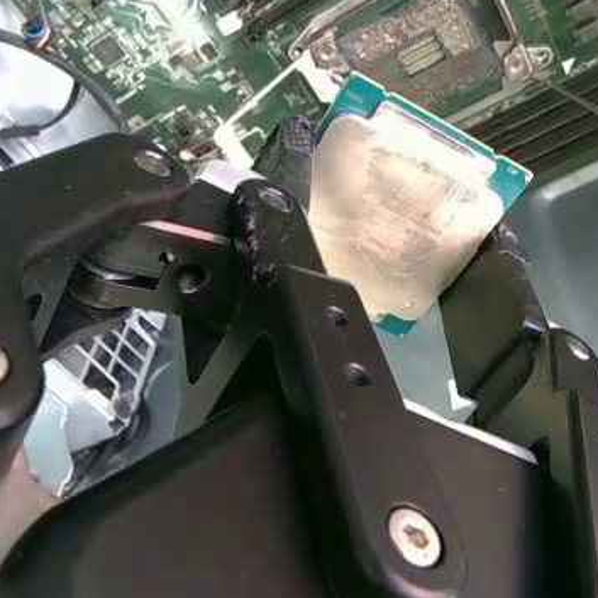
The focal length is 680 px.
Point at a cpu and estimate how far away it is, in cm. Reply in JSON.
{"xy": [392, 209], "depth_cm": 14.3}
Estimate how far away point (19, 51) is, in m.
0.317
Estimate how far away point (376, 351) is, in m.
0.085
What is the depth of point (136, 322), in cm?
37.7
